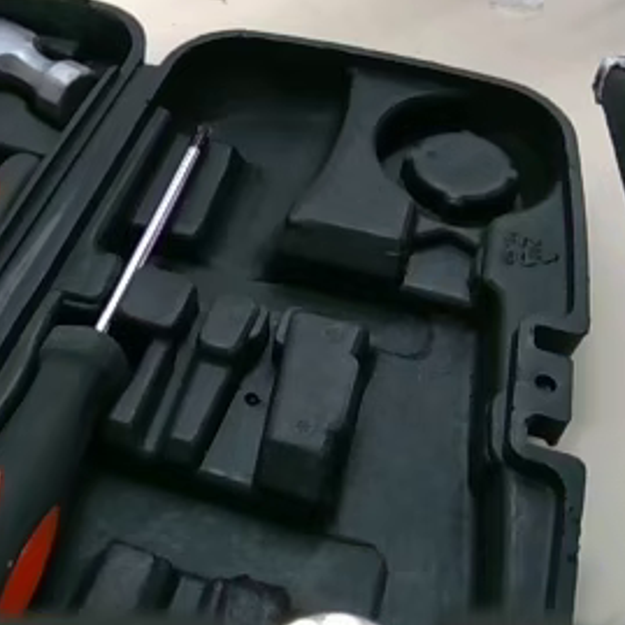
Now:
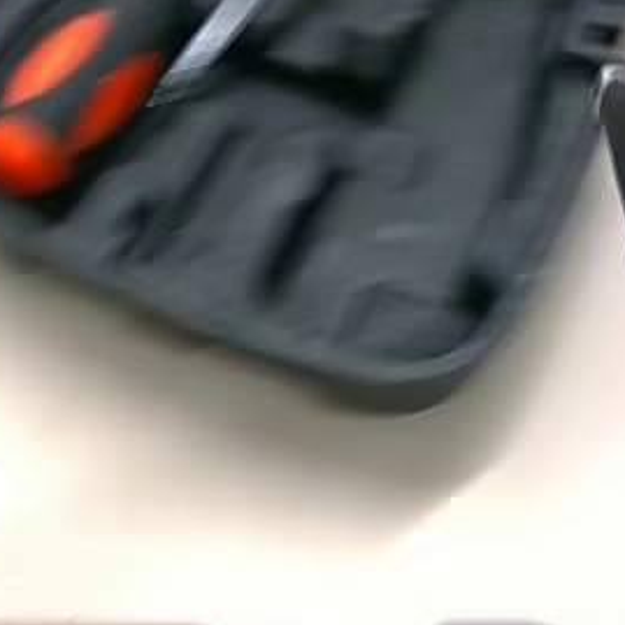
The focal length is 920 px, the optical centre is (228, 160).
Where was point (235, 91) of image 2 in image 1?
[166, 527]
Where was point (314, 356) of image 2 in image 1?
out of view
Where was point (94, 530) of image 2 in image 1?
out of view
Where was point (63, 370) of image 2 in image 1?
out of view
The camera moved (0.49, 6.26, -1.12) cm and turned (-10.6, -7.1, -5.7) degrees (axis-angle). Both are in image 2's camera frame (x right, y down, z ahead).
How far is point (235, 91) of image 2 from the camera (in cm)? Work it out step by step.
In image 1: (166, 527)
Lens distortion: small
Without the rotation = (166, 527) rotated by (10.6, 7.1, 5.7) degrees = (255, 339)
Disparity in y = 339 - 91 = 248 px
Pixels from centre = 339 - 160 = 179 px
Depth = (focal length * move down - pixels from centre * move ahead) / disparity = (920 * 6.26 - 179 * (-1.12)) / 248 = (5759.2 - (-200.48)) / 248 = 5959.68 / 248 = 24.0 cm
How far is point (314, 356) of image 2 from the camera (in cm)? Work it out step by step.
In image 1: out of view, so can't triangulate
Depth by eye ≈ 18.1 cm
